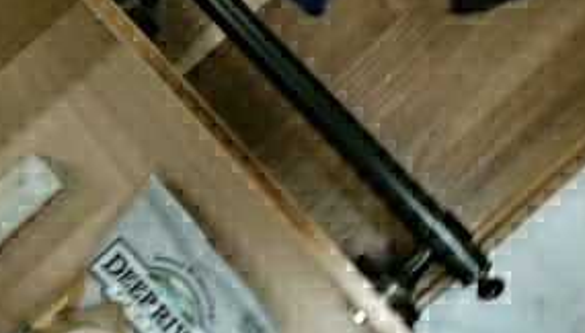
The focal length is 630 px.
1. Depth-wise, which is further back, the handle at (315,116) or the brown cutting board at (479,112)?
The brown cutting board.
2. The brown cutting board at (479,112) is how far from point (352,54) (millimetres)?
Approximately 93 millimetres.
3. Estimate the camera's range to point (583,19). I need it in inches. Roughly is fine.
Approximately 17 inches.
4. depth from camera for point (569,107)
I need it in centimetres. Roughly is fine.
Approximately 42 centimetres.
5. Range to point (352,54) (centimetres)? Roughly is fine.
Approximately 44 centimetres.
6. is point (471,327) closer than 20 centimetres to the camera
No.
